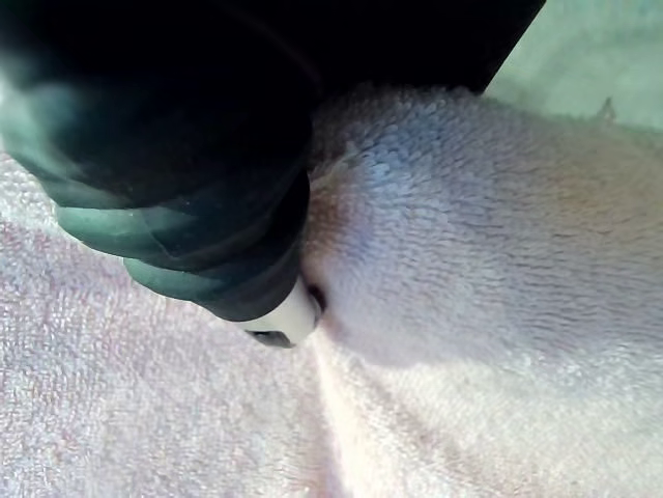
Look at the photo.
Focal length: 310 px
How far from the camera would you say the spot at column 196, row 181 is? Close to 64 mm.
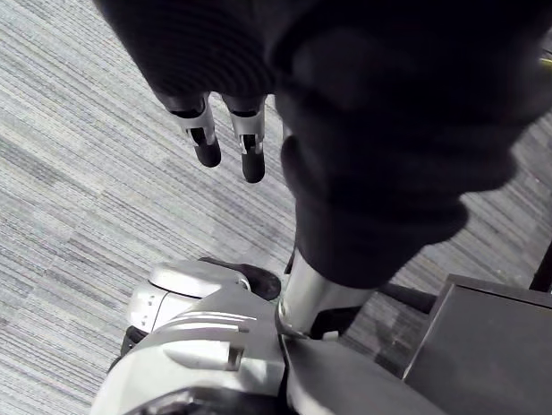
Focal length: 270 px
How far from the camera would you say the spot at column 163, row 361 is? Close to 96 mm.
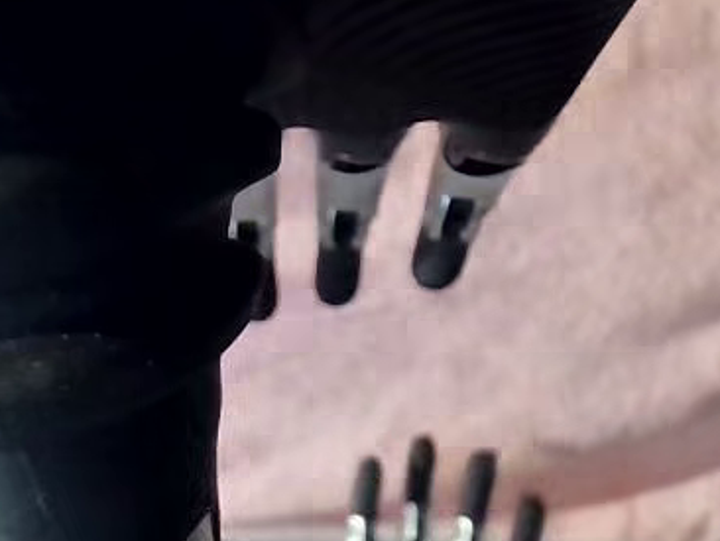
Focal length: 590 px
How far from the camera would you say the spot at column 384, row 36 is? Close to 79 mm.
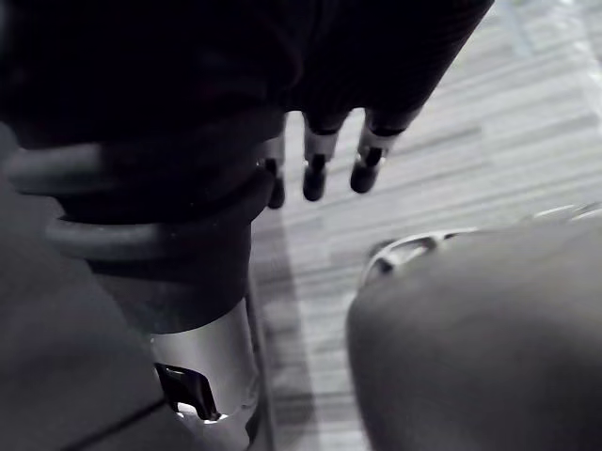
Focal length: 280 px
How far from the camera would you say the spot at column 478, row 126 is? Close to 550 mm.
